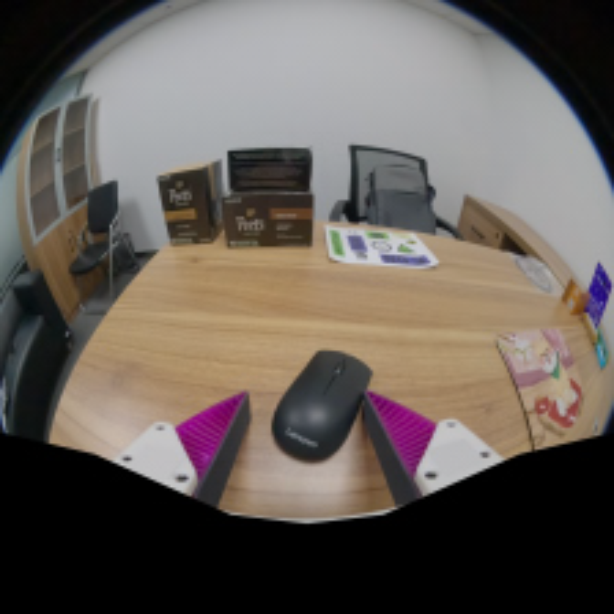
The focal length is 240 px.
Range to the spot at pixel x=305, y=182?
33.2 cm

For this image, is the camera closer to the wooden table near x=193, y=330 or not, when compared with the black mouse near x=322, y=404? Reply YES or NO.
NO

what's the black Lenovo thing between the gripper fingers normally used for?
It's used to move the pointer and click on a computer.

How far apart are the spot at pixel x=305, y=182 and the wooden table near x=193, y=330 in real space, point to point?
26.4 cm

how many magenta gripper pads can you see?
There are two magenta gripper pads.

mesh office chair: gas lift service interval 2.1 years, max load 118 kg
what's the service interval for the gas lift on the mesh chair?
2.1 years

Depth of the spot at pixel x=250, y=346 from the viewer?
24.2 cm

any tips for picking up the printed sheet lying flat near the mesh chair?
lift it gently by an edge, don't crease it

